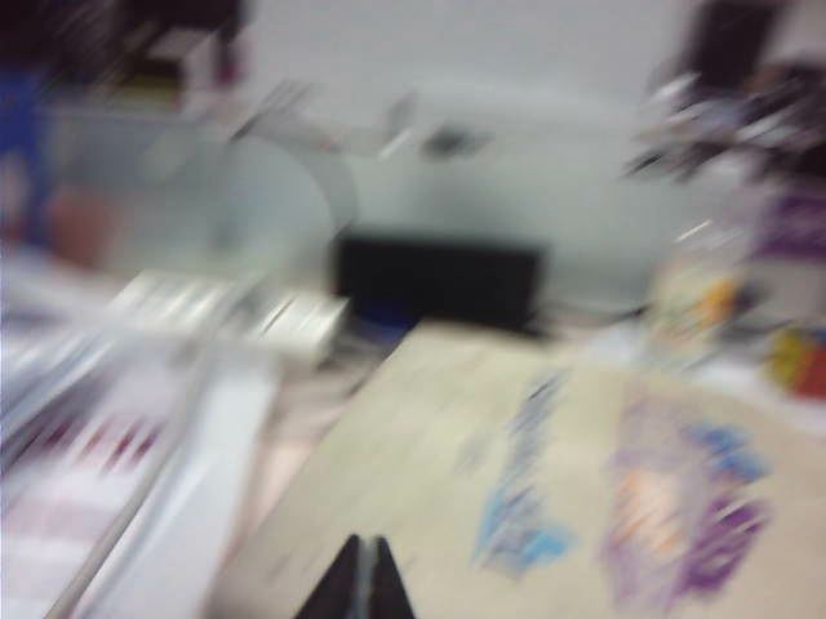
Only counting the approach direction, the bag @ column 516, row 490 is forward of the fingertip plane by 191 millimeters.
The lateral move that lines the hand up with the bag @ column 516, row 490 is 63 millimeters right.
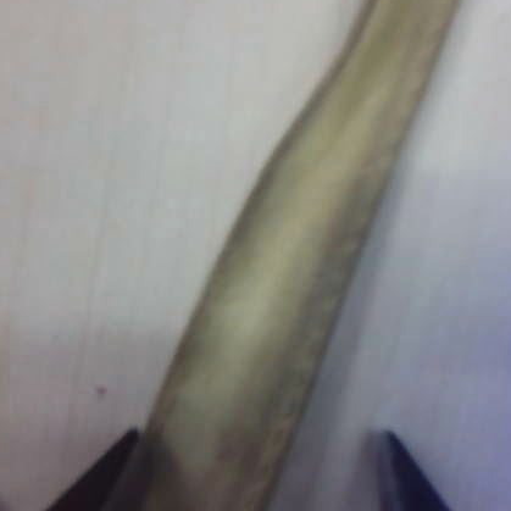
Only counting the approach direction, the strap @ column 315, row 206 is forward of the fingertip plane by 22 millimeters.
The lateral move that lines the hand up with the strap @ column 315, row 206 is 9 millimeters right.
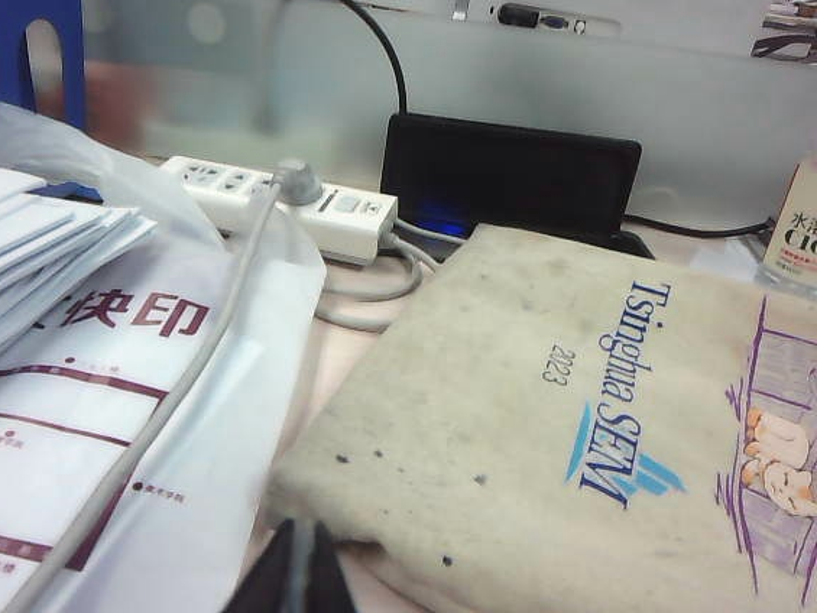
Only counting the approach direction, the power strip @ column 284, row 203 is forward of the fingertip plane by 388 millimeters.
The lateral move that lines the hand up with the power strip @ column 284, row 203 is 56 millimeters left.
